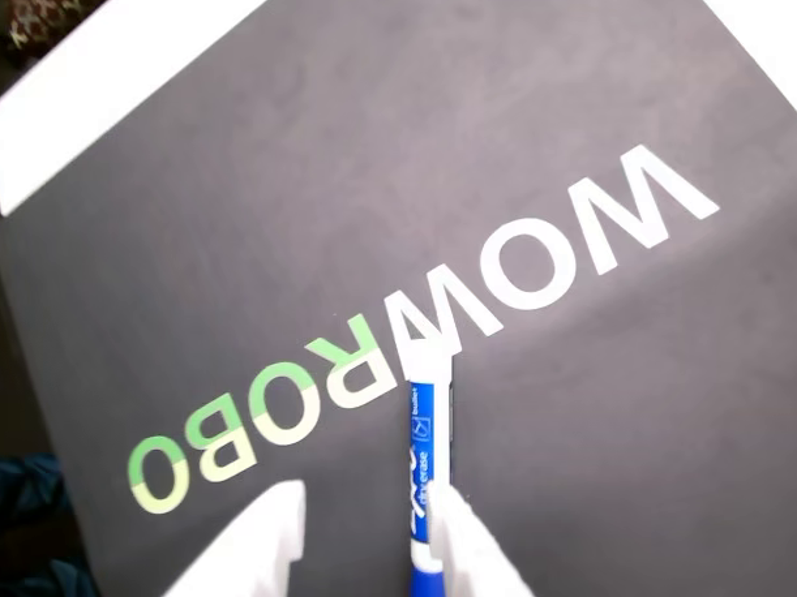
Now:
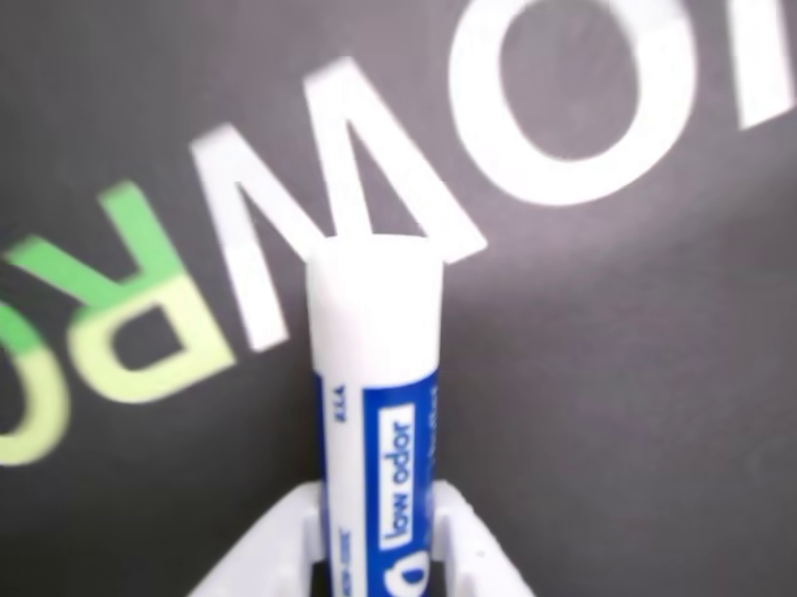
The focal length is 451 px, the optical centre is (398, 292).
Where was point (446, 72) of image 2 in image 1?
[479, 264]
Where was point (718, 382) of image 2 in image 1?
[615, 383]
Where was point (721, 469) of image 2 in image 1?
[629, 428]
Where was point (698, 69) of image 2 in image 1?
[575, 256]
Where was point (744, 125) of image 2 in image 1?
[599, 274]
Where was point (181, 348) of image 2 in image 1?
[374, 380]
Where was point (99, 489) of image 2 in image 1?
[332, 455]
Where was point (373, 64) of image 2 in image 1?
[452, 263]
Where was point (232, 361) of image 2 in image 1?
[396, 385]
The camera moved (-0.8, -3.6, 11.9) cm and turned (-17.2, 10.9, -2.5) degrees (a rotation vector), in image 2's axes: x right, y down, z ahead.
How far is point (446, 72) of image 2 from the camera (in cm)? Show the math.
In image 1: (479, 264)
Lens distortion: small
With the camera's turn undone = (479, 264) rotated by (17.2, -10.9, 2.5) degrees = (398, 124)
Shift in y = 124 − 72 = 52 px
Pixels from centre = 124 − 292 = -168 px
Depth = (focal length × move down − pixels from centre × move ahead) / shift = (451 × (-3.6) − (-168) × 11.9) / 52 = (-1623.6 − (-1999.2)) / 52 = 375.6 / 52 = 7.2 cm
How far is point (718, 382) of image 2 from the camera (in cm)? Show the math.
In image 1: (615, 383)
Lens distortion: small
With the camera's turn undone = (615, 383) rotated by (17.2, -10.9, 2.5) degrees = (513, 251)
Shift in x = 513 − 718 = -205 px
Pixels from centre = 513 − 398 = 115 px
Depth = (focal length × move right − pixels from centre × move ahead) / shift = (451 × (-0.8) − 115 × 11.9) / (-205) = (-360.8 − 1368.5) / (-205) = -1729.3 / (-205) = 8.4 cm
